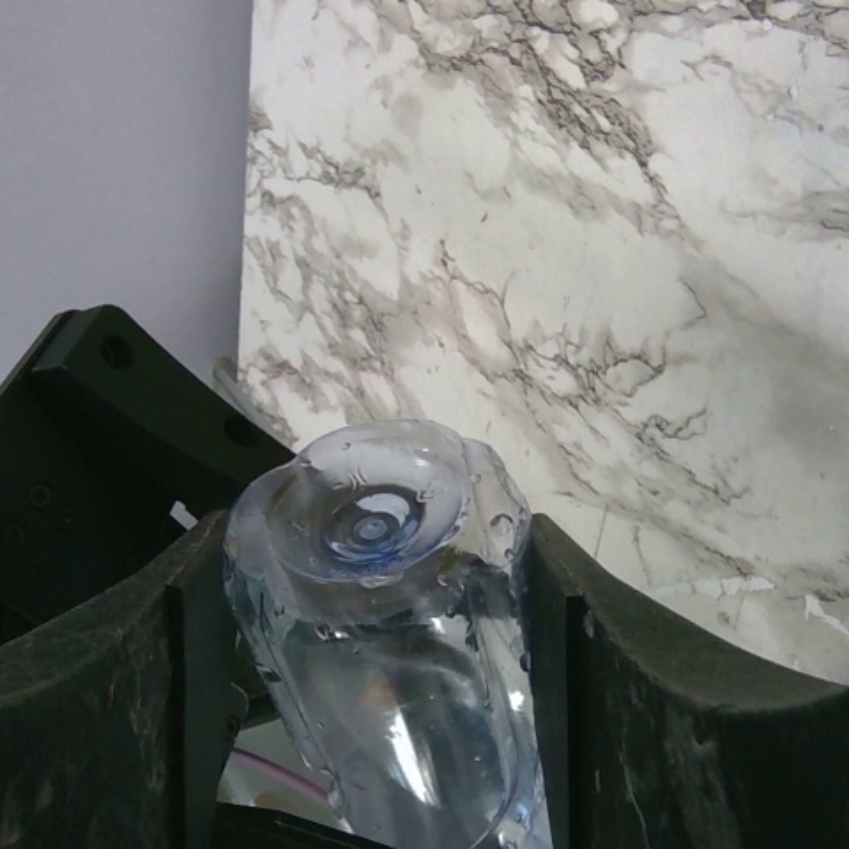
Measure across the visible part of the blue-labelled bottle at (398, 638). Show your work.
True span ≈ 4.5 cm
Endpoints: (252, 647), (520, 631)
Span in pixels = √((520 − 252)² + (647 − 631)²) = 268 px
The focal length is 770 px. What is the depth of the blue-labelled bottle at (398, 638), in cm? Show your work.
Depth = focal length × true span / span in pixels = 770 × 4.5 / 268 = 12.9 cm
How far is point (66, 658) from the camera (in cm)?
7.8
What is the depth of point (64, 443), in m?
0.17
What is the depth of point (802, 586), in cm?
26.5
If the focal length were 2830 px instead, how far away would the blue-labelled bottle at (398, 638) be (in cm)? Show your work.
Depth = focal length × true span / span in pixels = 2830 × 4.5 / 268 = 47.5 cm
